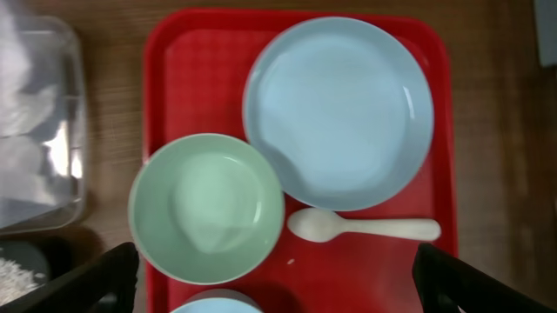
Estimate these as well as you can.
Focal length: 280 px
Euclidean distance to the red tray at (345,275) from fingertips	22 centimeters
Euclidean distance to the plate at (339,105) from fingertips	22 centimeters
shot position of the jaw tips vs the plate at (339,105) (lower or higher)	lower
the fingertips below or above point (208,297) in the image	above
